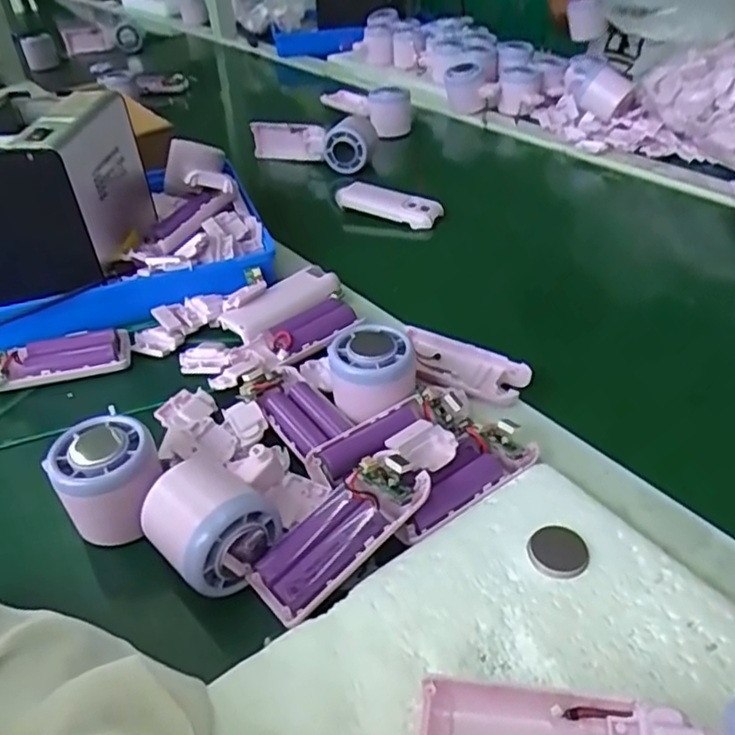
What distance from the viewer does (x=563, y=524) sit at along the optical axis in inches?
14.12

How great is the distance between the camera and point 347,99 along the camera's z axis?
3.304ft

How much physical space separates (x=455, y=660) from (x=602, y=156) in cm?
67.0

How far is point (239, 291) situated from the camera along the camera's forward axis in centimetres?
53.6

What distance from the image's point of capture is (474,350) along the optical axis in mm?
488

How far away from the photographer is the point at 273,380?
46.6cm

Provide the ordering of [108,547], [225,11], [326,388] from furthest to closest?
[225,11] > [326,388] > [108,547]

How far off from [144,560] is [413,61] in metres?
0.924

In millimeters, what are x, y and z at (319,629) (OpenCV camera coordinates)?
(-23, 127, 323)

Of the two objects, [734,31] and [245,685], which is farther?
[734,31]

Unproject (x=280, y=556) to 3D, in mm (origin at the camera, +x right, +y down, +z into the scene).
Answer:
(-45, 98, 345)

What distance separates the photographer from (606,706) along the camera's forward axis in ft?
0.874

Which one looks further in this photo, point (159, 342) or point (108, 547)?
point (159, 342)

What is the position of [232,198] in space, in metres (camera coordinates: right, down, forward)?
(-0.123, -0.154, 0.608)

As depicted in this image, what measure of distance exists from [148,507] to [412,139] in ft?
2.761

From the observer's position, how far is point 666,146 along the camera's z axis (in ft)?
2.532

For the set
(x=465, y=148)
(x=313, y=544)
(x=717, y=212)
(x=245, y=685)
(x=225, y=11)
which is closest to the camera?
(x=245, y=685)

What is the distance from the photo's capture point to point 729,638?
0.308 metres

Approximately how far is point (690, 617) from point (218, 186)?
1.577 ft

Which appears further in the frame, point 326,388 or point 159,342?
point 159,342

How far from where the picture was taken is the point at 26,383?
1.605ft

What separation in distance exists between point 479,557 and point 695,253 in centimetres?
60.1

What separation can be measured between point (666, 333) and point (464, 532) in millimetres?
592
